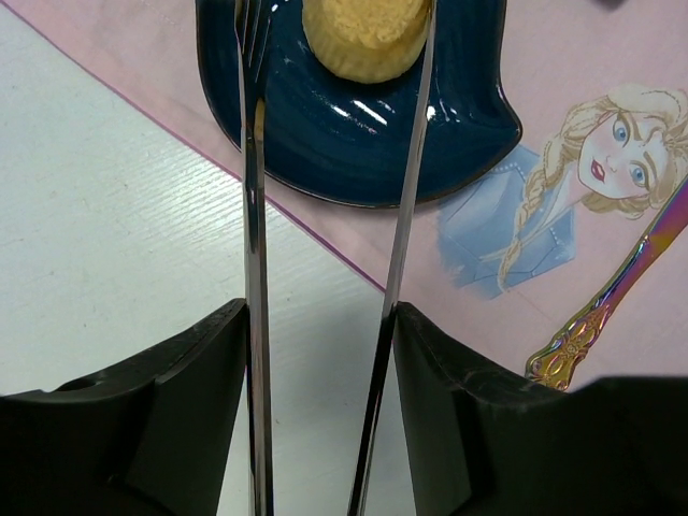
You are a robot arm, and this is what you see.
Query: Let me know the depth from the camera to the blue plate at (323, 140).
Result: The blue plate at (323, 140) sits about 20.4 centimeters away.
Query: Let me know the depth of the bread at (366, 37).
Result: The bread at (366, 37) sits about 18.7 centimeters away.
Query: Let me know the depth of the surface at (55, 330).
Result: The surface at (55, 330) sits about 23.9 centimeters away.
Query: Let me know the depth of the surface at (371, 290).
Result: The surface at (371, 290) sits about 23.9 centimeters away.
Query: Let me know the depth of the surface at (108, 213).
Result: The surface at (108, 213) sits about 23.4 centimeters away.
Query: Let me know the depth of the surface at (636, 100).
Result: The surface at (636, 100) sits about 22.9 centimeters away.
